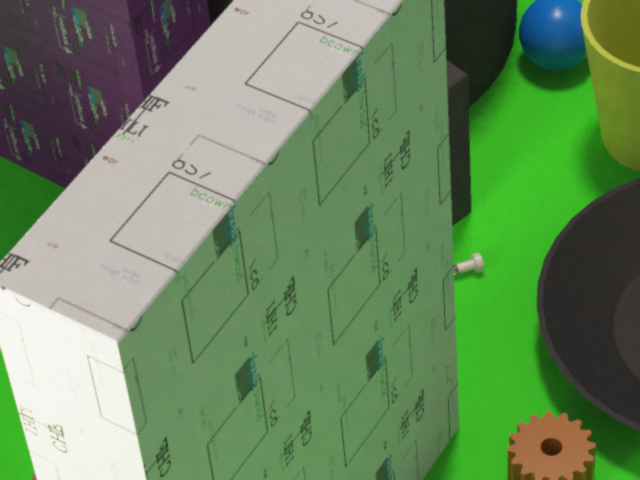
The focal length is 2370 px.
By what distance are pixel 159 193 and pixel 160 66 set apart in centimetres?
31.3

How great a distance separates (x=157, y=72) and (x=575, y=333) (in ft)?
0.759

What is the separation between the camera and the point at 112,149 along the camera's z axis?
821mm

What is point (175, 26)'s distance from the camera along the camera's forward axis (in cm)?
110.8

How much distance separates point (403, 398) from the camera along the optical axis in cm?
102.1

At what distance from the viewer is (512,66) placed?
1.252m

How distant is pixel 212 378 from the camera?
841 mm

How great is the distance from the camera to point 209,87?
2.748 feet

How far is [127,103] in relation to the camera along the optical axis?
3.681ft

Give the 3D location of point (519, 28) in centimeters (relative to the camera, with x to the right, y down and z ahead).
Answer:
(10.4, -11.0, 123.7)

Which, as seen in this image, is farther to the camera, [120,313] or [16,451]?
[16,451]

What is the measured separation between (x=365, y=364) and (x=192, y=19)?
0.758 ft

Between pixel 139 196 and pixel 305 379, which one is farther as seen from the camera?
pixel 305 379

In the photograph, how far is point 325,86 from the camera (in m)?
0.834

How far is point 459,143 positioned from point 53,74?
19.9 centimetres

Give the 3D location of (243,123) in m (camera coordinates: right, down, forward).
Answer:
(-0.027, -0.041, 0.825)

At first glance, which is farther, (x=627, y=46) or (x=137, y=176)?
(x=627, y=46)
